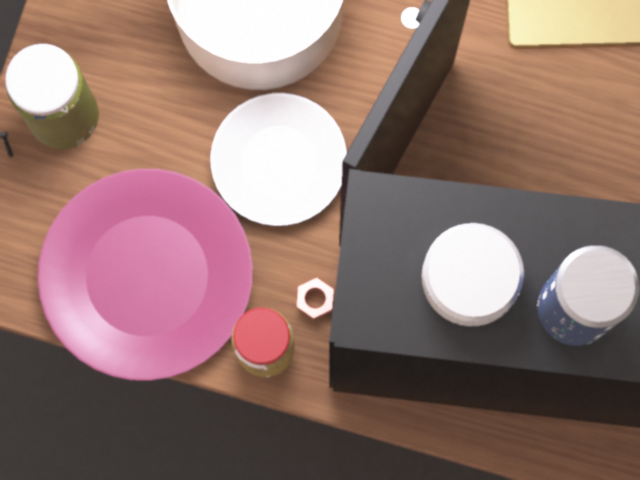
Q: Is pixel [619, 382] out past 3.5 m from the camera?
A: no
Q: So how far away from us is the jar at [52, 96] in this picture?
A: about 1.7 m
Q: Q: distance between the plate at [145, 274] and the can at [588, 295]?
A: about 0.7 m
Q: Which sits further from the lens, pixel [140, 211] or the can at [588, 295]?
A: pixel [140, 211]
Q: Compute the depth of the nut at [310, 287] in camera coordinates.
A: about 1.8 m
Q: From the jar at [52, 96], how far is pixel [398, 326]?
A: about 0.5 m
Q: Depth comparison between pixel [398, 326] and the plate at [145, 274]: which is farther?
A: the plate at [145, 274]
